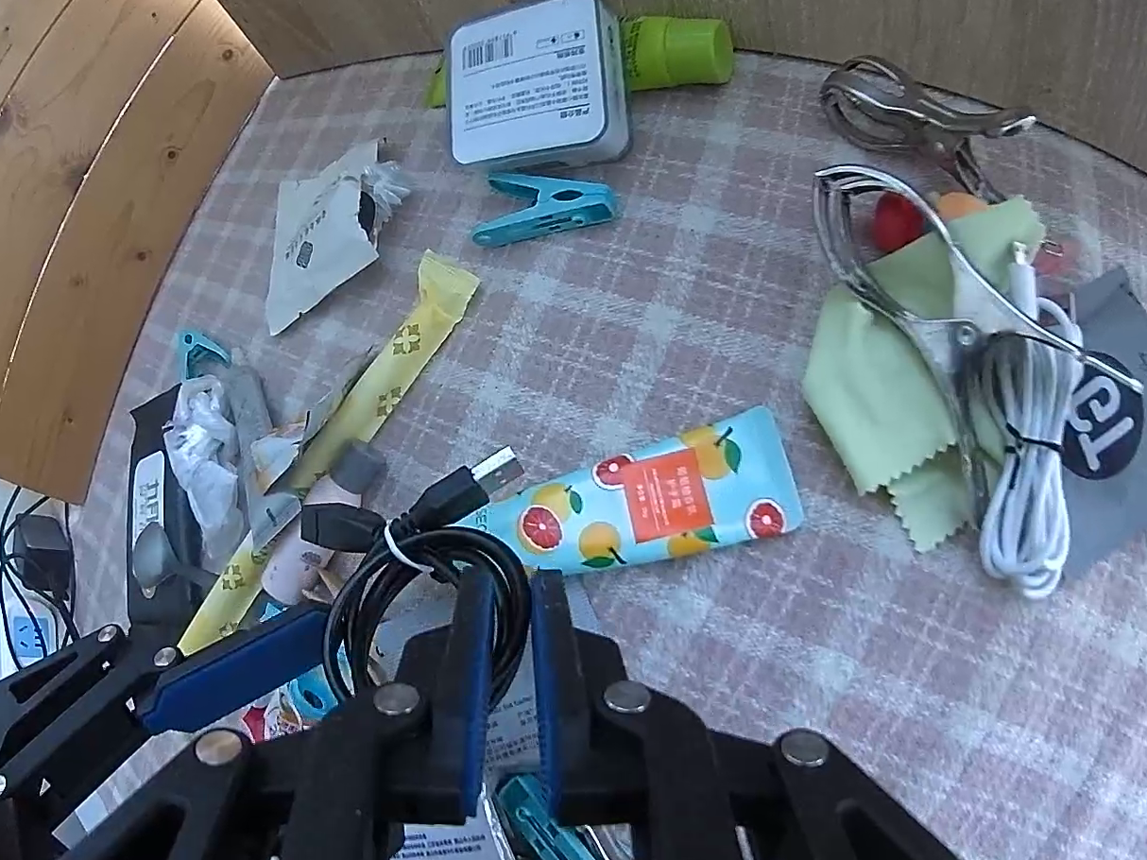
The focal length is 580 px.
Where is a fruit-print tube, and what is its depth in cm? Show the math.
Location: (661, 504)
Opposite edges: (612, 455), (649, 562)
Size in the image = sqrt((649 - 612)^2 + (562 - 455)^2) = 113 px
Real size: about 3.2 cm
Distance = focal length * real size / size in the image = 580 * 3.2 / 113 = 16.4 cm
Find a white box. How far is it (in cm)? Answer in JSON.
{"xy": [534, 88], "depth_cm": 18.4}
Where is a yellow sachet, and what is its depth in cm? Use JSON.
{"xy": [406, 362], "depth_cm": 21.4}
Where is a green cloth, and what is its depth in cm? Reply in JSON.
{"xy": [879, 390], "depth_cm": 13.3}
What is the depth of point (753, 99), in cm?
17.9
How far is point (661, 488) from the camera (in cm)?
15.9
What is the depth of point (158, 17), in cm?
27.6
